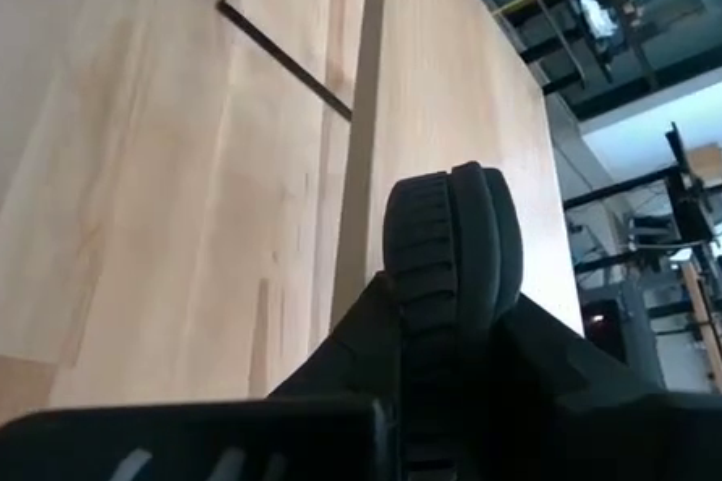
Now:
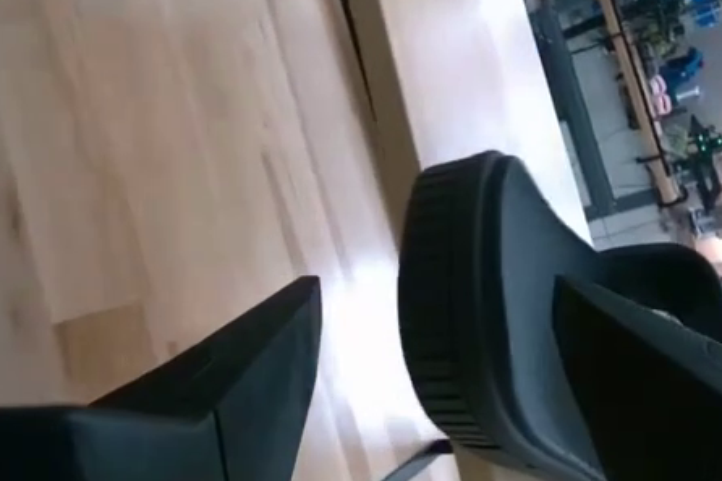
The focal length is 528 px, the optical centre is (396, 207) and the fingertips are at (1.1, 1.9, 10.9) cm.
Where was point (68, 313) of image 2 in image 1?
out of view
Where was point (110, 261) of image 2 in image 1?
[49, 314]
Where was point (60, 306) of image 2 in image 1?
out of view
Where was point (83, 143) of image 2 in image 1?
[85, 205]
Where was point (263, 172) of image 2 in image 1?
[255, 297]
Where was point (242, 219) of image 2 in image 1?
[209, 331]
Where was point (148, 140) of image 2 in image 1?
[149, 226]
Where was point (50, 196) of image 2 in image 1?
[26, 234]
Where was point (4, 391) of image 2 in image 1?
out of view
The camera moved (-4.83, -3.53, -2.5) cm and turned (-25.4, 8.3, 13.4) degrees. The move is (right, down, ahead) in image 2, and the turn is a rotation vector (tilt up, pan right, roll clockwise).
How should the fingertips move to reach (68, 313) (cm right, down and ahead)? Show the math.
Same point in image 1: out of view, so can't triangulate
Estimated depth ≈ 20.7 cm
Right of the camera = (x - centre x) · depth / focal length = (68 - 396) · 20.7 / 528 = -12.9 cm
Down from the camera = (y - centre y) · depth / focal length = (313 - 207) · 20.7 / 528 = 4.2 cm
From the fingertips = (right, down, depth) - fingertips = (-12.9, 4.2, 20.7) - (1.1, 1.9, 10.9) = (-14.0, 2.3, 9.8) cm
Would closing now pinch that exact spot? no
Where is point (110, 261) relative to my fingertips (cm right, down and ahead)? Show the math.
Same point in image 1: (49, 314)
Lens distortion: small
With the camera's turn undone = (49, 314) rotated by (25.4, -8.3, -13.4) degrees = (-51, 172)
Shift in x = -51 - 110 = -161 px
Pixels from centre = -51 - 396 = -447 px
Depth = (focal length · move right - pixels from centre · move ahead) / shift = (528 · (-4.83) - (-447) · (-2.5)) / (-161) = (-2550.24 - 1117.5) / (-161) = -3667.74 / (-161) = 22.8 cm
Right of the camera ≈ -12.5 cm
Down from the camera ≈ 2.3 cm
From the fingertips = (right, down, depth) - fingertips = (-12.5, 2.3, 22.8) - (1.1, 1.9, 10.9) = (-13.6, 0.4, 11.9) cm
Would closing now pinch that exact spot? no
